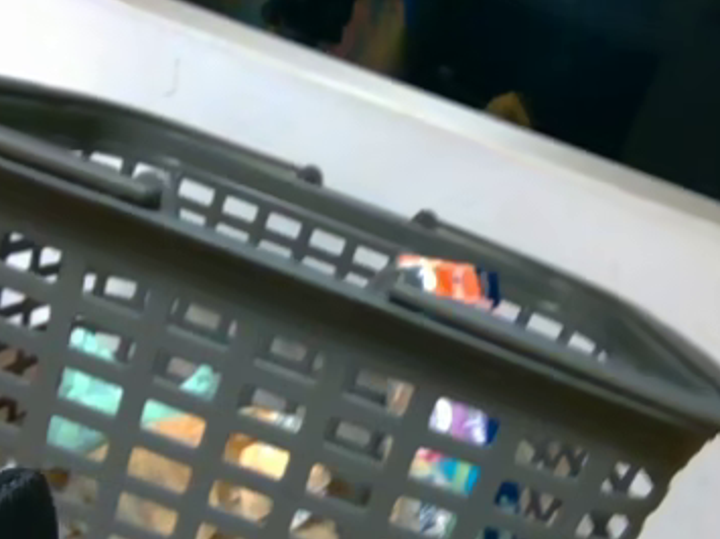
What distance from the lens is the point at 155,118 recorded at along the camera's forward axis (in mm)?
509

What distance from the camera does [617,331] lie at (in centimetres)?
43.1

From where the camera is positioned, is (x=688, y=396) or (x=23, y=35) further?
(x=23, y=35)

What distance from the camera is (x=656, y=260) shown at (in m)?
0.582

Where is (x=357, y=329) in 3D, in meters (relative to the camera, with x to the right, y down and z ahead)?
(0.000, 0.022, 0.242)

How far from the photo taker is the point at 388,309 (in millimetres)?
230

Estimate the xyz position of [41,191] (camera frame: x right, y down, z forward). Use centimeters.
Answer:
(-11.4, -2.8, 24.7)

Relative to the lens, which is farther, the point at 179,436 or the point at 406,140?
the point at 406,140

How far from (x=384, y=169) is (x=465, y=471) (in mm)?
379

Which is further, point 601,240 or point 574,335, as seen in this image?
point 601,240

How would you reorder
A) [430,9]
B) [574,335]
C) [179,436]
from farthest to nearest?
[430,9] → [574,335] → [179,436]

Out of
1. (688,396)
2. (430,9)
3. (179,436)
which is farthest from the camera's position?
(430,9)

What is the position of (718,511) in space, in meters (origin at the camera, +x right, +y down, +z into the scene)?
(0.351, 0.237, 0.606)

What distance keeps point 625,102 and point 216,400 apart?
522 mm

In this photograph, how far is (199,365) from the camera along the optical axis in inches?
10.50

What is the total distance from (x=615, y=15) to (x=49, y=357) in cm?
57.2

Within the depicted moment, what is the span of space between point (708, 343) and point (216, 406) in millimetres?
499

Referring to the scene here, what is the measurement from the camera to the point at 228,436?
0.267 meters

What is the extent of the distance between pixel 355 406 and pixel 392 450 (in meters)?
0.024

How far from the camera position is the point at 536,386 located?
23.4cm

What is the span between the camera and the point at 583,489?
0.818ft

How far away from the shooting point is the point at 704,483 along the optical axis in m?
0.604

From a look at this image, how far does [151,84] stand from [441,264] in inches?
14.11
